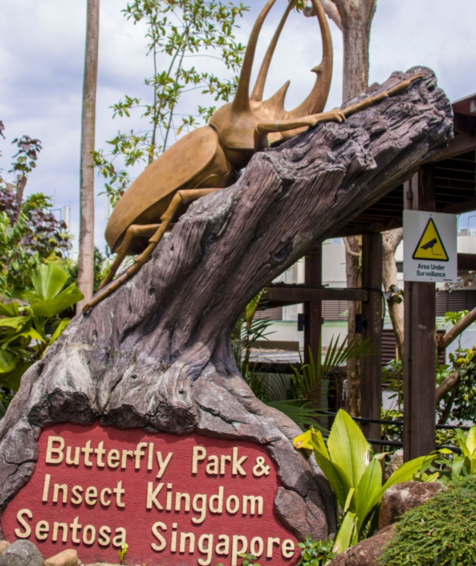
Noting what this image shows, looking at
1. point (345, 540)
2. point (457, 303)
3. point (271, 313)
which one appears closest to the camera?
point (345, 540)

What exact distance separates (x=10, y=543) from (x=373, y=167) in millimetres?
3280

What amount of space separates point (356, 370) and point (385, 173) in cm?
375

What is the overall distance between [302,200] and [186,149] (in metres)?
0.94

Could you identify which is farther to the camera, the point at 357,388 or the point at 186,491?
the point at 357,388

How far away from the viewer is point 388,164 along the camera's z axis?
3.88m

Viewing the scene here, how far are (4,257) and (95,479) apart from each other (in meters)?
5.53

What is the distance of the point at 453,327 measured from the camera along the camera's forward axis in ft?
26.5

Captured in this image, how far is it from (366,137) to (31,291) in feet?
13.3

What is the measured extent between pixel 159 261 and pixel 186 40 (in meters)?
5.26

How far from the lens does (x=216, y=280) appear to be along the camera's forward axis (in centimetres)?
378

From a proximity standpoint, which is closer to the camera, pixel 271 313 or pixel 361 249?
pixel 361 249

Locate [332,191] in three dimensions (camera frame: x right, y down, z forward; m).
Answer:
(0.61, -0.58, 3.65)

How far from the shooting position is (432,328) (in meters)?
4.51

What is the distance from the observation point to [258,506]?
3.52m

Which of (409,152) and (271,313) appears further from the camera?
(271,313)

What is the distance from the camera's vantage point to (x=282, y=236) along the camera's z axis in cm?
373

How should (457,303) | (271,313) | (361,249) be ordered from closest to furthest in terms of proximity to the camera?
1. (361,249)
2. (457,303)
3. (271,313)

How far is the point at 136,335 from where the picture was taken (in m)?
3.88

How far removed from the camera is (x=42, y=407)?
11.9 feet

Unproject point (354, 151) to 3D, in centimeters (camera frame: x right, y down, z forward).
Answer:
(73, -83, 361)

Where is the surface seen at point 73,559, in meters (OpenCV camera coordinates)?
(-0.99, 1.66, 3.43)

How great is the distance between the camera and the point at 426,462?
3695mm
